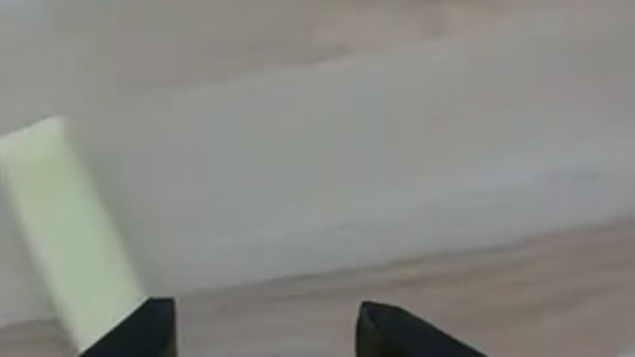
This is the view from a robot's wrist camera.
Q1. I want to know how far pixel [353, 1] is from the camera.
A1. About 20.8 cm.

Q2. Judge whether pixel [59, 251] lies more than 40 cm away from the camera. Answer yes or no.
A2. no

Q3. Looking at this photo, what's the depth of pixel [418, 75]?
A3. It's 19.8 cm away.

